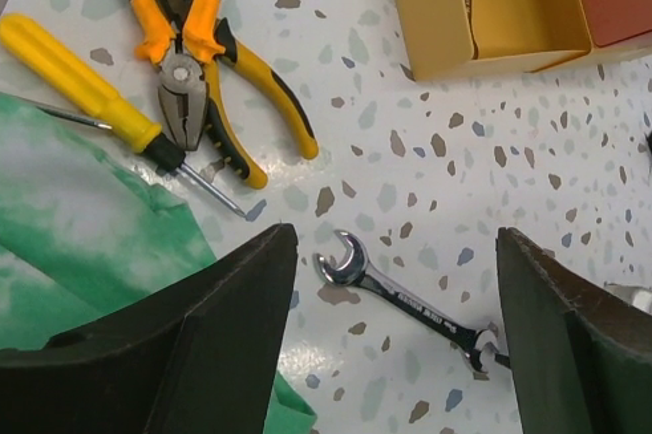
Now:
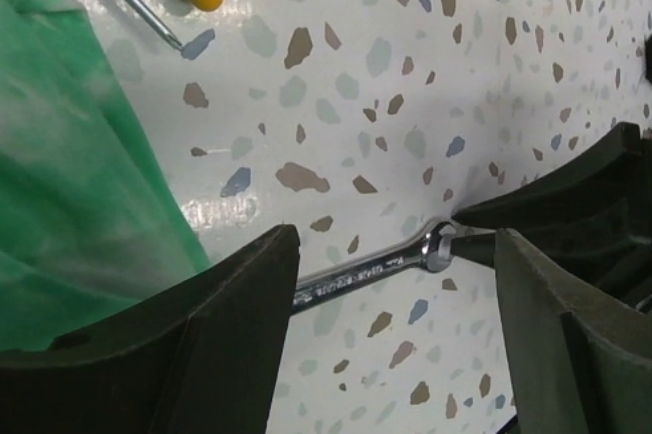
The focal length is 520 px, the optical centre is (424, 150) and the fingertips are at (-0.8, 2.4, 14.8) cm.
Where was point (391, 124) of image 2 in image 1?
[404, 245]
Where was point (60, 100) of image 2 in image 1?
[175, 257]
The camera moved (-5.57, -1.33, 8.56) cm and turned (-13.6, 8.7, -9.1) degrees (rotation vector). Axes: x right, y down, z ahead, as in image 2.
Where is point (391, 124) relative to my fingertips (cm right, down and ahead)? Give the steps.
In image 1: (404, 245)
Lens distortion: small
With the camera's turn undone = (404, 245) rotated by (13.6, -8.7, 9.1) degrees = (320, 111)
Shift in x = 320 − 391 = -71 px
Pixels from centre = 320 − 424 = -104 px
Depth = (focal length × move right − pixels from centre × move ahead) / shift = (520 × (-5.57) − (-104) × 8.56) / (-71) = (-2896.4 − (-890.24)) / (-71) = -2006.16 / (-71) = 28.3 cm
Right of the camera = (x − centre x) × depth / focal length = (391 − 424) × 28.3 / 520 = -1.8 cm
Down from the camera = (y − centre y) × depth / focal length = (124 − 150) × 28.3 / 520 = -1.4 cm
Offset = (right, down, depth) − fingertips = (-1.8, -1.4, 28.3) − (-0.8, 2.4, 14.8) = (-1.0, -3.8, 13.5) cm
Between the fingers? no
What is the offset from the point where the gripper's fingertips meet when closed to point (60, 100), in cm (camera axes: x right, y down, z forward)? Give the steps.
In image 1: (175, 257)
Lens distortion: too large to triangulate
Depth by eye ≈ 13.9 cm
Right of the camera ≈ -9.9 cm
Down from the camera ≈ -1.4 cm
Offset = (right, down, depth) − fingertips = (-9.9, -1.4, 13.9) − (-0.8, 2.4, 14.8) = (-9.1, -3.8, -0.9) cm
Between the fingers? no
